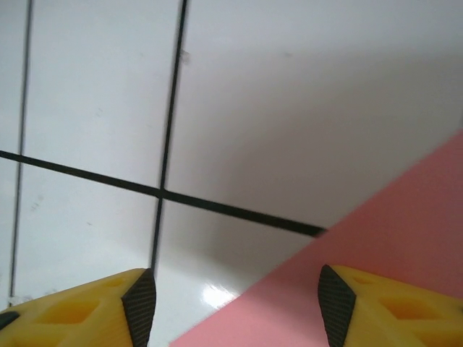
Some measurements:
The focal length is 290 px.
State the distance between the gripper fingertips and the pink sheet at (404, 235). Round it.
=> 0.05 m.
